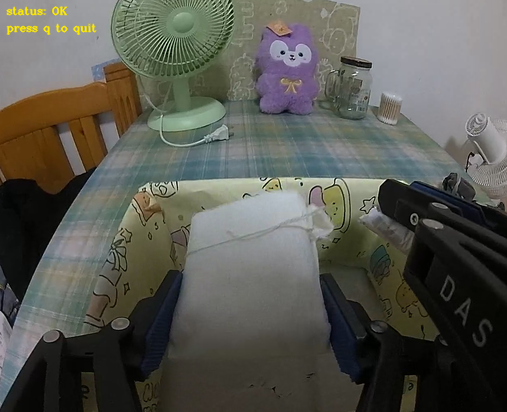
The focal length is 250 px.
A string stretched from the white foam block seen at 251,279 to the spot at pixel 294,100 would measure 18.9 inches.
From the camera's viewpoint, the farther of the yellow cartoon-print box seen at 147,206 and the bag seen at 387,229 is the yellow cartoon-print box.
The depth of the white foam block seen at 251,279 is 4.0 inches.
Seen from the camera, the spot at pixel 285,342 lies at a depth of 3.4 inches.
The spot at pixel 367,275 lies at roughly 8.0 inches from the camera.
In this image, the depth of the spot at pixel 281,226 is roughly 4.6 inches.
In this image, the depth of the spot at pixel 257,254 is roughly 4.3 inches.
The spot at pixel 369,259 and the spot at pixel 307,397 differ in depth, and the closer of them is the spot at pixel 307,397.
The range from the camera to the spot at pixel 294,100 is 19.6 inches.
